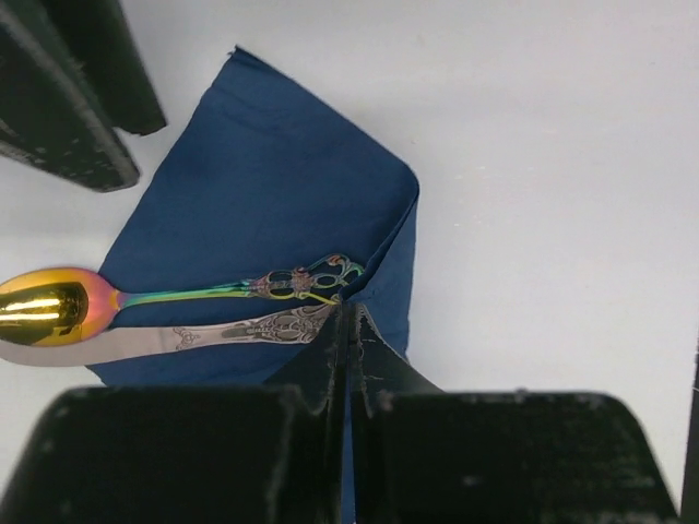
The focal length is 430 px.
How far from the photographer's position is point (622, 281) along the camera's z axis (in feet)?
0.664

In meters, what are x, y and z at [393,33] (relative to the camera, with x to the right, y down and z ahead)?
(0.019, -0.108, 0.198)

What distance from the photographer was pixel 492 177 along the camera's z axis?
0.663 ft

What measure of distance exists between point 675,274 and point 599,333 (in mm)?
44

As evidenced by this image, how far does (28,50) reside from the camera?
0.310 feet

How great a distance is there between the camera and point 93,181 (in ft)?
0.389

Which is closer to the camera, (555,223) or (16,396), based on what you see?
(555,223)

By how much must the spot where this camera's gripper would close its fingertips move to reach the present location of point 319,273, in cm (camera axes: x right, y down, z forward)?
(-1.5, -1.4, 6.6)

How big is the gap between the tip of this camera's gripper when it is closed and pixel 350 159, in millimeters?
90

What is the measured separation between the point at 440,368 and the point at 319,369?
144 millimetres

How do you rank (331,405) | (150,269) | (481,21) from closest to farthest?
(331,405) < (481,21) < (150,269)

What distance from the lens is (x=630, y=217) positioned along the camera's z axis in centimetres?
19.8

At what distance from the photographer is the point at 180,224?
0.737ft

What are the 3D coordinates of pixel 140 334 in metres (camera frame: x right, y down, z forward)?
(-0.119, 0.039, 0.237)

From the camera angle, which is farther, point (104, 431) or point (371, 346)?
point (371, 346)

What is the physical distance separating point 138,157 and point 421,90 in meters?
0.150

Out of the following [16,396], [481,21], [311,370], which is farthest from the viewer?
[16,396]

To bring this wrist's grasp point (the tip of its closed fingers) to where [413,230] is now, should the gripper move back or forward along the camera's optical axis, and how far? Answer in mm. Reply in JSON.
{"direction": "forward", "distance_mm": 59}

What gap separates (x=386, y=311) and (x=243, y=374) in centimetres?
8.8

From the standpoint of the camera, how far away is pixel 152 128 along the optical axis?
0.147m

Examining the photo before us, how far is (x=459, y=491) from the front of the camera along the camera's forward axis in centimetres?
3.0

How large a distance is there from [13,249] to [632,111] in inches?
13.07

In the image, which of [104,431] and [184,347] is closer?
[104,431]

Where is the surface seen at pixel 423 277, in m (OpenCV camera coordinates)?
(0.035, 0.006, 0.214)

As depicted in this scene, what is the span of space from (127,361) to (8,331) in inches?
2.31

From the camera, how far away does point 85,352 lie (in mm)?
246

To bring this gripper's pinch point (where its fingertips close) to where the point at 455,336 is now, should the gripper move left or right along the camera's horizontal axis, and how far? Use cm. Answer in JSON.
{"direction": "right", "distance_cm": 5.4}
